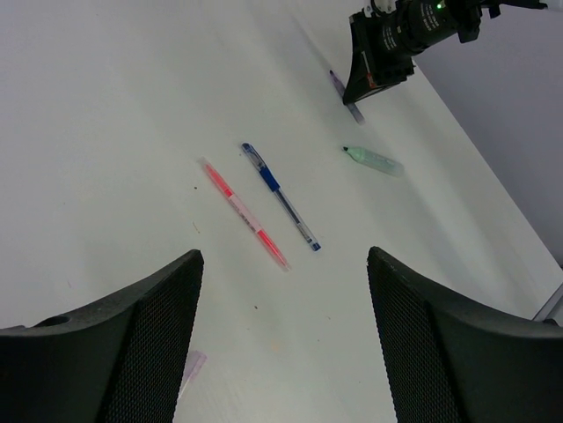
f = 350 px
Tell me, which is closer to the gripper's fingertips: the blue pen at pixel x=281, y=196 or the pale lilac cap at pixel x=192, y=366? pale lilac cap
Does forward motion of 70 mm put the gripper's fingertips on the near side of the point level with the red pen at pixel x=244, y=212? yep
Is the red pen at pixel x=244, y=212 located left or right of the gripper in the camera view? left
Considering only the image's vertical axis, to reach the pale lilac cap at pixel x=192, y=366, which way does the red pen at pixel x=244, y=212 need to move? down
